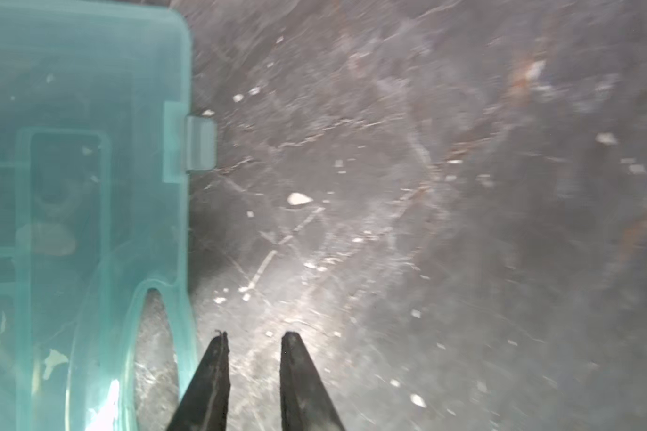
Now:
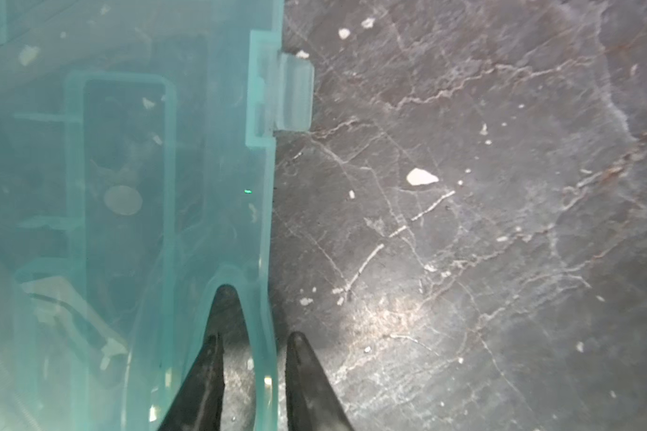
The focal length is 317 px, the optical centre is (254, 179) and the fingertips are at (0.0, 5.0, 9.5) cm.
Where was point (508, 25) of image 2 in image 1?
[347, 93]
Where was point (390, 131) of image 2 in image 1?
[275, 166]
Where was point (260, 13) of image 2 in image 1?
[172, 87]
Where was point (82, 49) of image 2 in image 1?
[29, 109]
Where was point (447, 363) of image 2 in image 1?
[328, 337]
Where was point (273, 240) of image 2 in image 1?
[190, 253]
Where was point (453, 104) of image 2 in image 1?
[316, 146]
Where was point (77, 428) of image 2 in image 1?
out of view
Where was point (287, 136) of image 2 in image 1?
[198, 173]
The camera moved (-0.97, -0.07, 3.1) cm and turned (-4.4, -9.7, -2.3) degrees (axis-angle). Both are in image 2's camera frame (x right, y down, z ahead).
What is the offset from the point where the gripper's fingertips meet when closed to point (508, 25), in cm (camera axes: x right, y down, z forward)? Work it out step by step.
Match in image 1: (347, 93)
Lens distortion: small
With the camera's turn undone = (347, 93) rotated by (4.4, 9.7, 2.3) degrees = (417, 64)
Shift in x = 417 - 508 = -91 px
Pixels from centre = 417 - 254 = 163 px
Depth = (focal length * move right - pixels from centre * move ahead) / shift = (317 * (-0.97) - 163 * 3.1) / (-91) = (-307.49 - 505.3) / (-91) = -812.79 / (-91) = 8.9 cm
Right of the camera ≈ 7.2 cm
Down from the camera ≈ -4.1 cm
Offset = (right, down, depth) - fingertips = (7.2, -4.1, 8.9) - (0.0, 5.0, 9.5) = (7.2, -9.1, -0.6) cm
Would closing now pinch that exact spot? no
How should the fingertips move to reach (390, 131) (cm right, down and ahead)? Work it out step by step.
Match in image 1: (275, 166)
Lens distortion: small
With the camera's turn undone = (275, 166) rotated by (4.4, 9.7, 2.3) degrees = (331, 143)
Shift in x = 331 - 390 = -59 px
Pixels from centre = 331 - 254 = 77 px
Depth = (focal length * move right - pixels from centre * move ahead) / shift = (317 * (-0.97) - 77 * 3.1) / (-59) = (-307.49 - 238.7) / (-59) = -546.19 / (-59) = 9.3 cm
Right of the camera = (x - centre x) * depth / focal length = (390 - 254) * 9.3 / 317 = 4.0 cm
Down from the camera = (y - centre y) * depth / focal length = (131 - 179) * 9.3 / 317 = -1.4 cm
Offset = (right, down, depth) - fingertips = (4.0, -1.4, 9.3) - (0.0, 5.0, 9.5) = (4.0, -6.4, -0.2) cm
Would closing now pinch that exact spot? no
